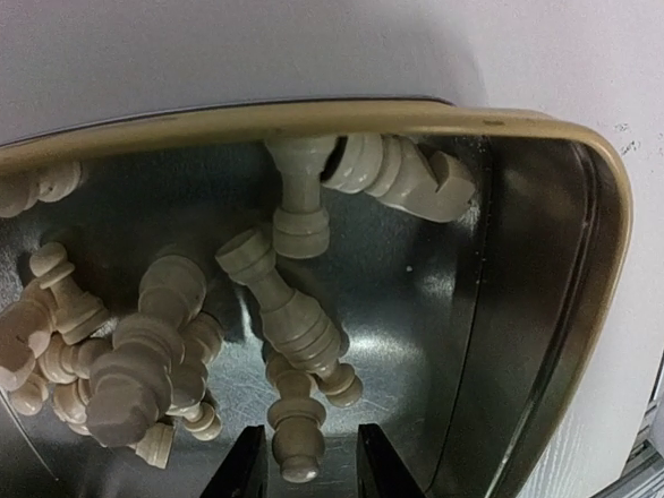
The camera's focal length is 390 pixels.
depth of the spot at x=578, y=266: 6.6 cm
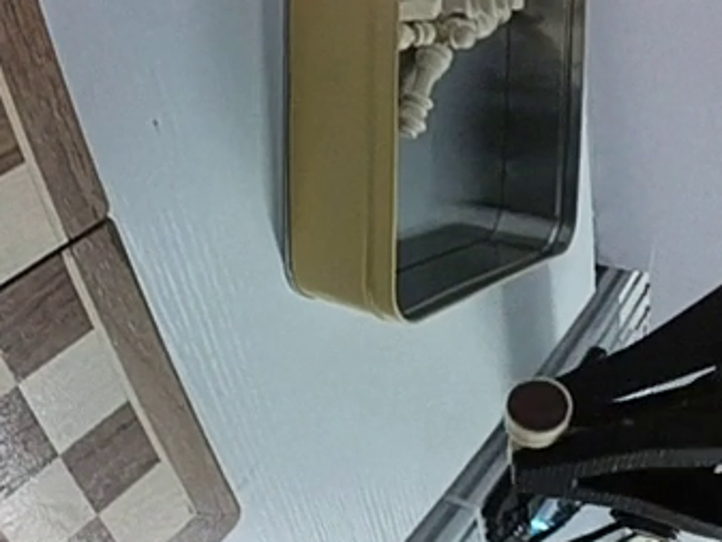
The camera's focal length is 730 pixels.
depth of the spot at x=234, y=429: 31.0 cm
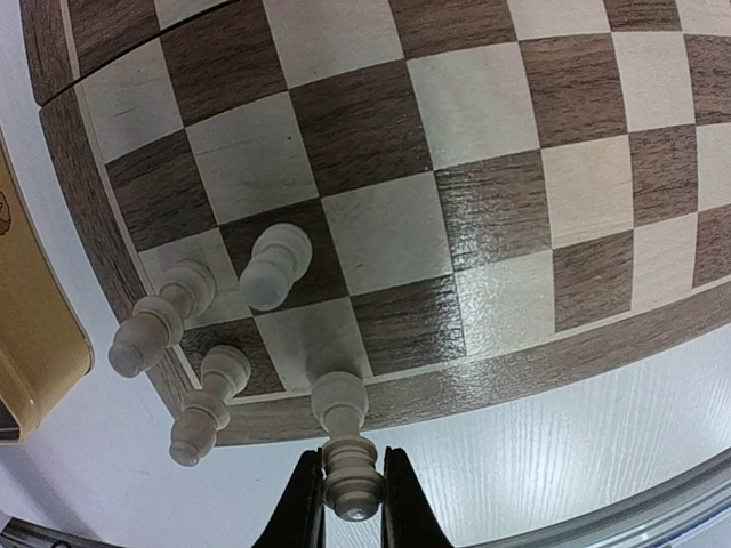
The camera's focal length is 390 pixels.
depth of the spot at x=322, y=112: 9.3 cm
